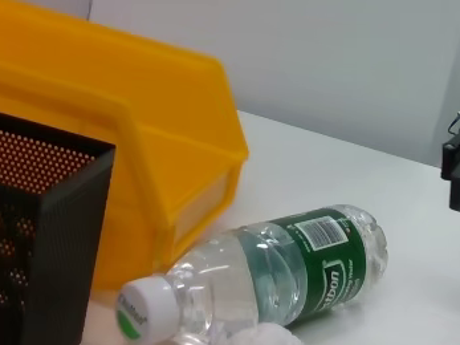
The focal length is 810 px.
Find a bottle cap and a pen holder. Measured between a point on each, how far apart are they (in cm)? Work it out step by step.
Bottle cap: at (147, 305), depth ≈ 39.0 cm
Pen holder: at (12, 189), depth ≈ 32.4 cm
Offset across the image ≈ 7.5 cm
Depth offset = 39.0 - 32.4 = 6.6 cm
Straight-line distance = sqrt(offset across the image^2 + depth offset^2) = sqrt(7.5^2 + 6.6^2) = 10.0 cm
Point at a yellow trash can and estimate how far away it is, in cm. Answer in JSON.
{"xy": [123, 69], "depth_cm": 56.0}
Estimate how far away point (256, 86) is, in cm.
88.5
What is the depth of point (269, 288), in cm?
43.1
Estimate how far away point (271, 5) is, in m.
0.863
